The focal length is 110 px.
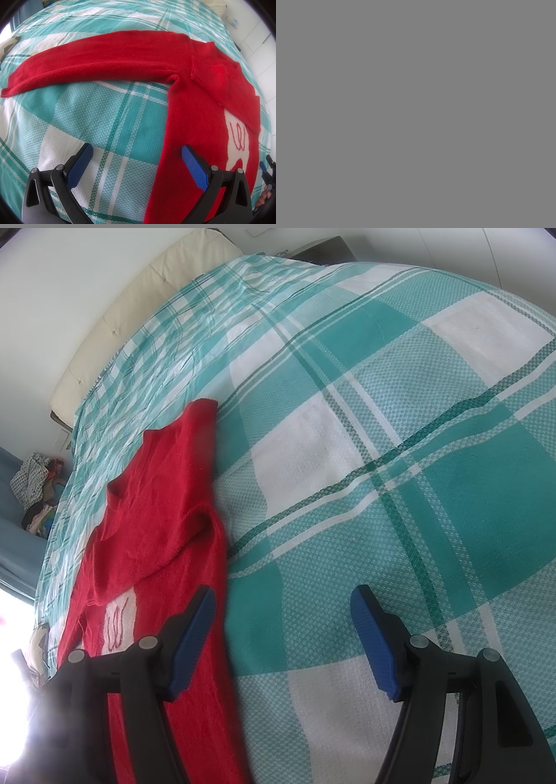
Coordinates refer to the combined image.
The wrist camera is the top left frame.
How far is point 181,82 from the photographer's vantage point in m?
0.134

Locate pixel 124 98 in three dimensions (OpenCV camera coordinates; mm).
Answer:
(-14, -18, 121)

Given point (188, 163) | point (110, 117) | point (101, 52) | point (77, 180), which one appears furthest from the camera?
point (101, 52)

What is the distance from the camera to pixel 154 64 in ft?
0.432

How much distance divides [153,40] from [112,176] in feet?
0.689

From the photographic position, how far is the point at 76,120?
99mm

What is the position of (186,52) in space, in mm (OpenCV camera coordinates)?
(97, -121, 164)

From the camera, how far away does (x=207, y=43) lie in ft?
0.641

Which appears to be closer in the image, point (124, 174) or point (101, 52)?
point (124, 174)

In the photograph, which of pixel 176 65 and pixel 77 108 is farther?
pixel 176 65

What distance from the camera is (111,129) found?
106 mm

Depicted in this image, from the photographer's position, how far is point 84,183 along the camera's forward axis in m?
0.080

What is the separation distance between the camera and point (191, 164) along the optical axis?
81 millimetres

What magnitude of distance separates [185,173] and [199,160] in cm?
3.3

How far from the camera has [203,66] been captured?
161 mm

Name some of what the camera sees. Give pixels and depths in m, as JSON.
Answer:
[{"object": "red sweater", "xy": [198, 110], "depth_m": 0.125}, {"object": "teal-and-white plaid bedspread", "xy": [96, 117], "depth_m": 0.107}]

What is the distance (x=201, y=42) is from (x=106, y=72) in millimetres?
266

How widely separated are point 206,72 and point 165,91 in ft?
0.336
